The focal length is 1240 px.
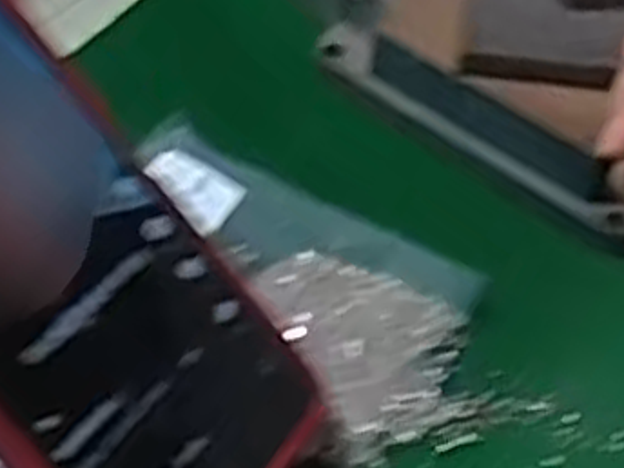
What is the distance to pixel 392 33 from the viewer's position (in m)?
0.43

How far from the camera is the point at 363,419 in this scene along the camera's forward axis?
352 mm

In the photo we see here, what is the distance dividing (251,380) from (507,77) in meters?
0.15

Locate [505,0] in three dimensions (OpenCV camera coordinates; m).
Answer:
(0.067, -0.081, 0.438)

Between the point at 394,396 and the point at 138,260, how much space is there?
0.09 m

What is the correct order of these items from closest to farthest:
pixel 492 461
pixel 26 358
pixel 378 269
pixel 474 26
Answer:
pixel 26 358
pixel 492 461
pixel 378 269
pixel 474 26

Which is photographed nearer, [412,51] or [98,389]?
[98,389]

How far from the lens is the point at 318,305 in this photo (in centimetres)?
37.8

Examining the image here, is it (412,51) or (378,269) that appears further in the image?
(412,51)

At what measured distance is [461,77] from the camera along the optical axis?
0.42m

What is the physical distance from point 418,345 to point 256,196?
0.07 m

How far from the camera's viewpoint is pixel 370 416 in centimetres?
35.3

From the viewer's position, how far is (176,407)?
307mm

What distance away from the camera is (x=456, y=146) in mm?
429

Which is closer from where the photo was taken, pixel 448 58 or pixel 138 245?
pixel 138 245

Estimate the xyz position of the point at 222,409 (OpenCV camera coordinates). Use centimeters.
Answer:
(-2.3, 4.4, 31.4)

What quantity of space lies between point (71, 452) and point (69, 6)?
0.27m

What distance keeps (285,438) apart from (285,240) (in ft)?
0.29

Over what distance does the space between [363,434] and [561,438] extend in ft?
0.18

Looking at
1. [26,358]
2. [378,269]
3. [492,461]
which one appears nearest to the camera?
[26,358]

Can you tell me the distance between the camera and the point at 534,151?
16.18 inches

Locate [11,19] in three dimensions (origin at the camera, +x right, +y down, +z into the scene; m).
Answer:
(-0.076, -0.054, 0.312)

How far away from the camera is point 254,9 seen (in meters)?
0.49
